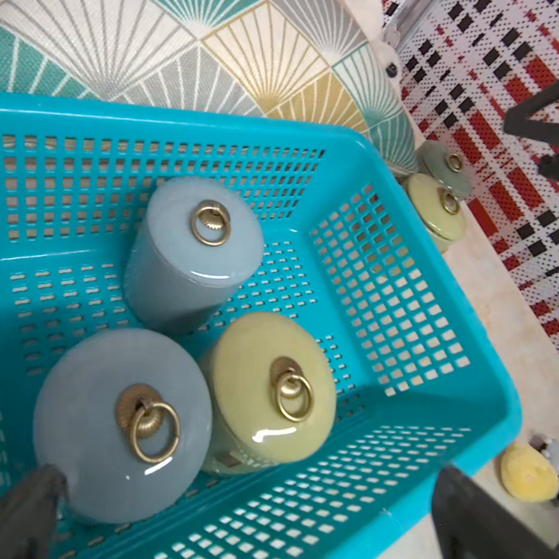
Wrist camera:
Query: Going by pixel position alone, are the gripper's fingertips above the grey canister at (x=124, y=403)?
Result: no
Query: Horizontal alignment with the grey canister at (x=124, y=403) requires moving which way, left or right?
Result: left
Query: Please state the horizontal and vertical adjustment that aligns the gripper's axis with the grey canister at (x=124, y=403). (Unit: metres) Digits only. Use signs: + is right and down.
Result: [-0.050, 0.039]
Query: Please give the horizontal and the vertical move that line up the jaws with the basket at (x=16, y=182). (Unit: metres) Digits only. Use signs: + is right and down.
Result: [-0.135, -0.024]
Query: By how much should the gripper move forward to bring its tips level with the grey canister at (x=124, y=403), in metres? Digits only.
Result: 0.066
